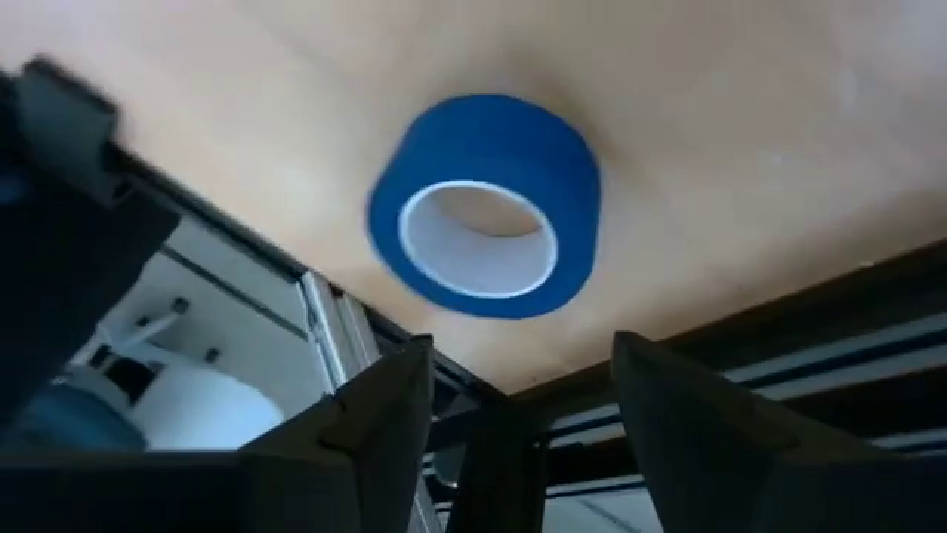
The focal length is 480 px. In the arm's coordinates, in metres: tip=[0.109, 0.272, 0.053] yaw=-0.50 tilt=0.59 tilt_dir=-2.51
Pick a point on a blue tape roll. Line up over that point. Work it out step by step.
Blue tape roll: pixel (486, 208)
Where the gripper would land: (543, 260)
Gap right in the picture ≈ -0.021 m
Gap up in the picture ≈ -0.007 m (measured parallel to the ground, though from here the point appears above the landing spot)
Picture right, in the arm's axes = (cos(yaw), sin(yaw)) = (cos(-0.50), sin(-0.50)) = (0.878, -0.479)
Picture up, in the arm's axes = (-sin(yaw), cos(yaw)) = (0.479, 0.878)
Move = gap right × picture right + gap up × picture up = -0.021 × (0.878, -0.479) + (-0.007) × (0.479, 0.878) = (-0.022, 0.004) m
Target = tip + move = (0.109, 0.272) + (-0.022, 0.004) = (0.087, 0.276) m
Length of the move = √((-0.022)² + 0.004²) = 0.022 m
Lined up already (within 0.02 m)? 0.022 ≥ 0.02, so no
